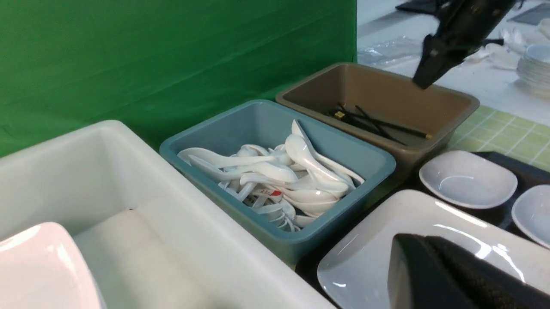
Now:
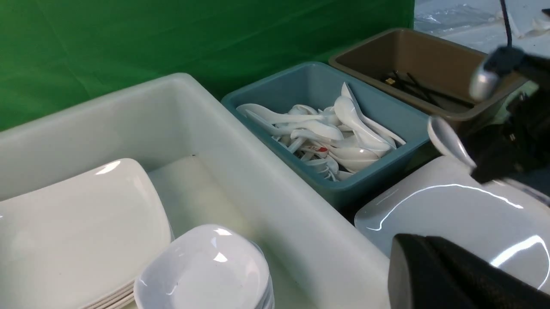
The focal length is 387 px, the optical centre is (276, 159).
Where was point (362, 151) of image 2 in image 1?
[318, 193]
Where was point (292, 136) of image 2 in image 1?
[241, 182]
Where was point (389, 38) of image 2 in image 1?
[335, 73]
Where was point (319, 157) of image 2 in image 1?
[273, 201]
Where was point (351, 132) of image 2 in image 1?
[305, 171]
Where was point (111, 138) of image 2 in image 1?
[28, 200]
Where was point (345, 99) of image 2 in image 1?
[296, 137]
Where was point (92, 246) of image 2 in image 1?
out of view
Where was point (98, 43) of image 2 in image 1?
[8, 91]
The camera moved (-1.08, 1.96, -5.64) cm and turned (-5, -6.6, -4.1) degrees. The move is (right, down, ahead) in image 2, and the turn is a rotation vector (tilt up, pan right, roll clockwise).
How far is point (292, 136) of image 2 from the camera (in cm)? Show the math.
In image 1: (241, 182)
Lens distortion: small
With the camera's turn undone = (241, 182) rotated by (5, 6.6, 4.1) degrees = (285, 147)
Shift in y = 147 − 136 = 11 px
Pixels from centre = 147 − 159 = -12 px
Depth = (focal length × move down − pixels from centre × move ahead) / shift = (387 × 1.96 − (-12) × (-5.64)) / 11 = (758.52 − 67.68) / 11 = 690.84 / 11 = 62.8 cm
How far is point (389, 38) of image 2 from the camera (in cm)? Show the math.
In image 1: (335, 73)
Lens distortion: small
With the camera's turn undone = (335, 73) rotated by (5, 6.6, 4.1) degrees = (391, 40)
Shift in x = 391 − 389 = 2 px, too small to triangulate
Depth by eye ≈ 84.7 cm
